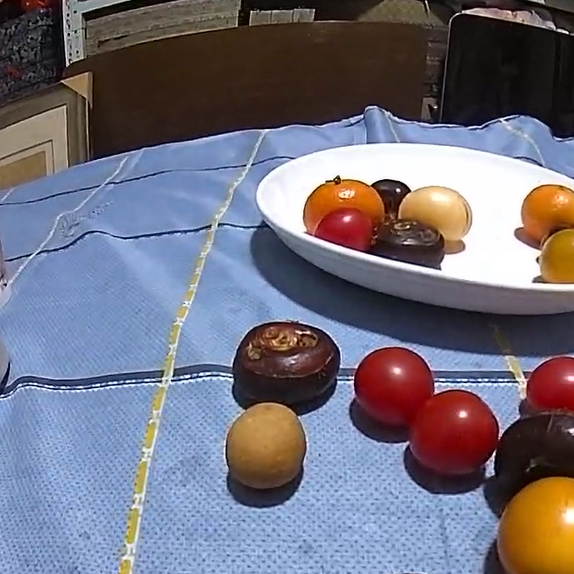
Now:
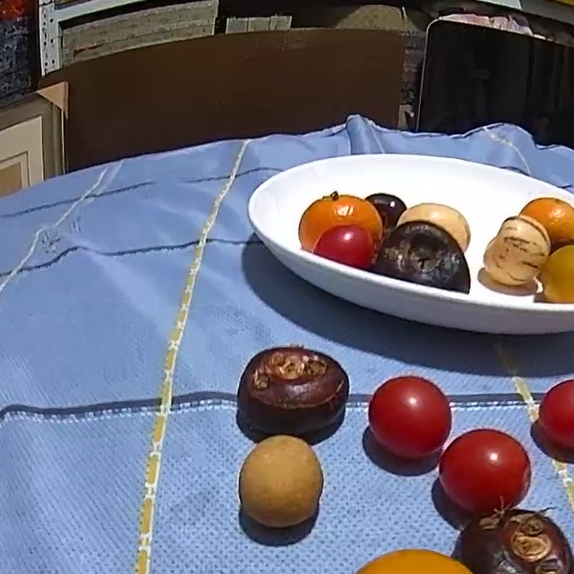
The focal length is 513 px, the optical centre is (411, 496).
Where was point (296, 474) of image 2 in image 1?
[278, 437]
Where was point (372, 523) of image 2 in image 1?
[353, 489]
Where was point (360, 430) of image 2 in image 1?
[348, 401]
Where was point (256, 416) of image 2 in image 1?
[248, 386]
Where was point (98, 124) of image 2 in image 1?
[122, 113]
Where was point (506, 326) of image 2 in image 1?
[500, 306]
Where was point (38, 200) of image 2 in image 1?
[60, 186]
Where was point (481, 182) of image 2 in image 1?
[489, 170]
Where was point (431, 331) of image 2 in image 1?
[428, 312]
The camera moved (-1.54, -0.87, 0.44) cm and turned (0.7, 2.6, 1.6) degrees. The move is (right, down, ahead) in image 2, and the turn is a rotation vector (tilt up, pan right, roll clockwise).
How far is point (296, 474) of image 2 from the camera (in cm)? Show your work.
Match in image 1: (278, 437)
Lens distortion: small
Without the rotation = (278, 437) rotated by (-0.7, -2.6, -1.6) degrees = (251, 447)
Shift in x = 251 − 296 = -45 px
Pixels from centre = 251 − 411 = -160 px
Depth = (focal length × move right − pixels from centre × move ahead) / shift = (513 × (-1.54) − (-160) × 0.44) / (-45) = (-790.02 − (-70.4)) / (-45) = -719.62 / (-45) = 16.0 cm
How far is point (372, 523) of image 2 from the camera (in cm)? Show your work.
Match in image 1: (353, 489)
Lens distortion: small
Without the rotation = (353, 489) rotated by (-0.7, -2.6, -1.6) degrees = (329, 497)
Shift in x = 329 − 372 = -43 px
Pixels from centre = 329 − 411 = -82 px
Depth = (focal length × move right − pixels from centre × move ahead) / shift = (513 × (-1.54) − (-82) × 0.44) / (-43) = (-790.02 − (-36.08)) / (-43) = -753.94 / (-43) = 17.5 cm
